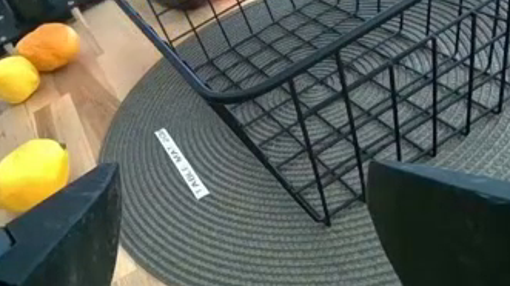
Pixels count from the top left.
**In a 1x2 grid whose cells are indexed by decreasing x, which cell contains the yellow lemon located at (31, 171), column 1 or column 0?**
column 1

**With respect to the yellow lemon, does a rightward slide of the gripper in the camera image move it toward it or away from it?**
away from it

